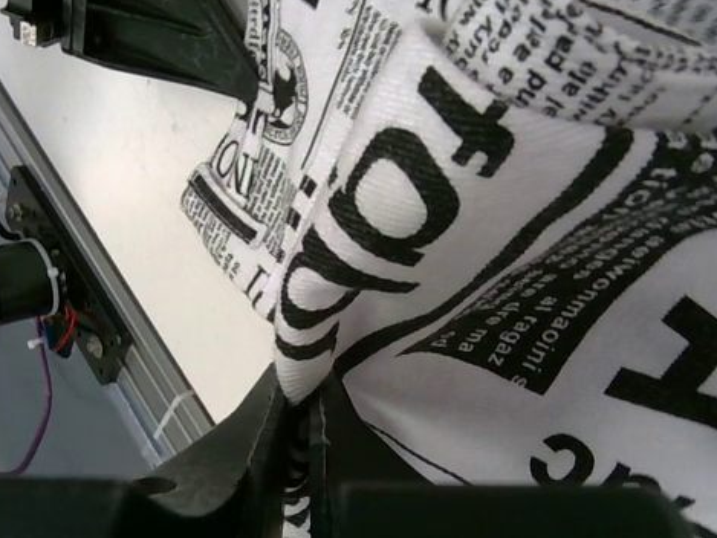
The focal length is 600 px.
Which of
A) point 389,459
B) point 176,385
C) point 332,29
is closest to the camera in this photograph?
point 389,459

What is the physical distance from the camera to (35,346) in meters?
0.57

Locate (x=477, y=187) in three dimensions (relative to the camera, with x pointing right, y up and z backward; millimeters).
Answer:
(18, 12, -93)

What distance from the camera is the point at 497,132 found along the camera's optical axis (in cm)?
8.8

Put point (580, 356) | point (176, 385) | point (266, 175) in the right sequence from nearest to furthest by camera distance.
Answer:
point (580, 356) < point (266, 175) < point (176, 385)

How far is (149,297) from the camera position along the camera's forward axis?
1.336 feet

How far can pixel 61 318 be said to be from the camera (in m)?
0.49

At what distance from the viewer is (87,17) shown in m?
0.25

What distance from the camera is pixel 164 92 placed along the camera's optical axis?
347 millimetres

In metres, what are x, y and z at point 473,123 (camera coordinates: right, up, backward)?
(0.016, 0.021, -0.087)

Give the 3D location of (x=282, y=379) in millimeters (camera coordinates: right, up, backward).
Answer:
(-15, -22, -117)

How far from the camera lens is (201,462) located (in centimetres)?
8.3

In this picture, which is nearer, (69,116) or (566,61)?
(566,61)

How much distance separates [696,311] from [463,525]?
0.14m

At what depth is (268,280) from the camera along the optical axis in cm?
30.9

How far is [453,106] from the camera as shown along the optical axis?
3.43 inches

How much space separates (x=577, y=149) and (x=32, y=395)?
2.188 ft

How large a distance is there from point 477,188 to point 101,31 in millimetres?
233

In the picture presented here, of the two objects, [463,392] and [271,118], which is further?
[271,118]

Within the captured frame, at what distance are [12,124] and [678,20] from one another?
0.52 meters

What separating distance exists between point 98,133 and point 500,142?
0.38 m

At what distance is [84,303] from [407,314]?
1.346 ft

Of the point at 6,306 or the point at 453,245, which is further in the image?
the point at 6,306
